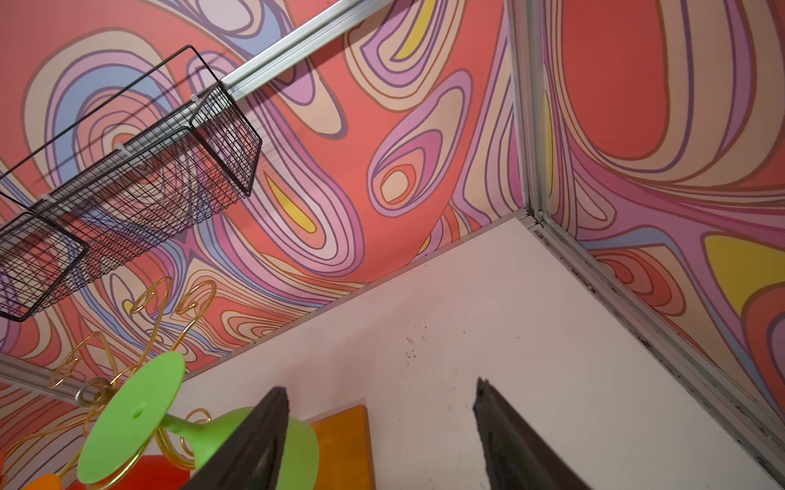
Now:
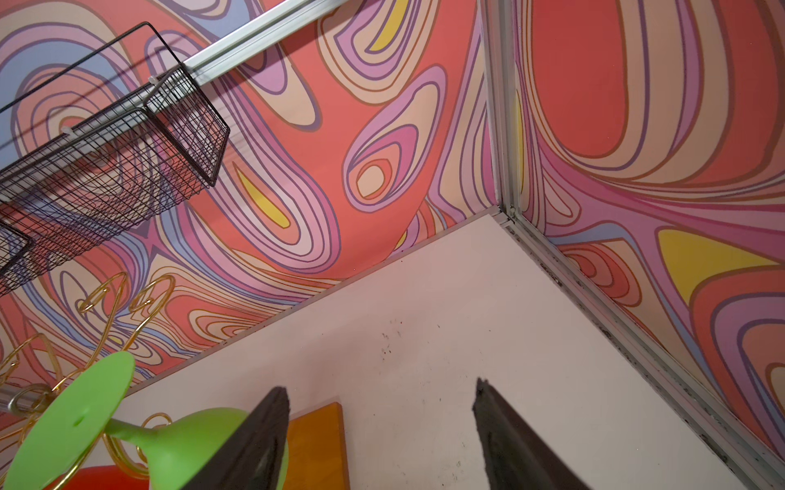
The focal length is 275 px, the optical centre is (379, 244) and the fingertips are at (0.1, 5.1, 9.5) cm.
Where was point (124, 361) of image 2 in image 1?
[175, 361]
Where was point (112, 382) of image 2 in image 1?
[164, 380]
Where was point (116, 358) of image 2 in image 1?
[167, 358]
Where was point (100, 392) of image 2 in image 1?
[155, 389]
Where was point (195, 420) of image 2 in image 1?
[235, 417]
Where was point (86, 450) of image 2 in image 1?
[146, 441]
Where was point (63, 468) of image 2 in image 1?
[128, 456]
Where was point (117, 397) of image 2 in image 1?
[171, 394]
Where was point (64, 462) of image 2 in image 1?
[128, 450]
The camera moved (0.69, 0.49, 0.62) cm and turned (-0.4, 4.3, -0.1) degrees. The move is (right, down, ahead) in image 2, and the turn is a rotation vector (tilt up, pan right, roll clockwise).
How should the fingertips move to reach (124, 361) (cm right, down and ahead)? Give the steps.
In image 1: (175, 361)
Lens distortion: small
Without the rotation = (175, 361) rotated by (0.4, -4.3, 0.1) degrees = (142, 366)
Shift in x = 142 - 124 = 18 px
Pixels from centre = 142 - 379 = -237 px
Depth = (focal length * move right - pixels from centre * move ahead) / shift = (275 * 0.69 - (-237) * 0.62) / 18 = (189.75 - (-146.94)) / 18 = 336.69 / 18 = 18.7 cm
Right of the camera ~ -17.4 cm
Down from the camera ~ 7.4 cm
From the fingertips = (right, down, depth) - fingertips = (-17.4, 7.4, 18.7) - (0.1, 5.1, 9.5) = (-17.5, 2.3, 9.2) cm
Is that point where the fingertips would close? no
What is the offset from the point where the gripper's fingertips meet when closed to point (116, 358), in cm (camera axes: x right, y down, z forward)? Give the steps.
In image 1: (167, 358)
Lens distortion: small
Without the rotation = (167, 358) rotated by (0.4, -4.3, 0.1) degrees = (133, 363)
Shift in x = 133 - 116 = 17 px
Pixels from centre = 133 - 379 = -246 px
Depth = (focal length * move right - pixels from centre * move ahead) / shift = (275 * 0.69 - (-246) * 0.62) / 17 = (189.75 - (-152.52)) / 17 = 342.27 / 17 = 20.1 cm
Right of the camera ~ -19.2 cm
Down from the camera ~ 7.8 cm
From the fingertips = (right, down, depth) - fingertips = (-19.2, 7.8, 20.1) - (0.1, 5.1, 9.5) = (-19.3, 2.7, 10.6) cm
Is that point where the fingertips would close? no
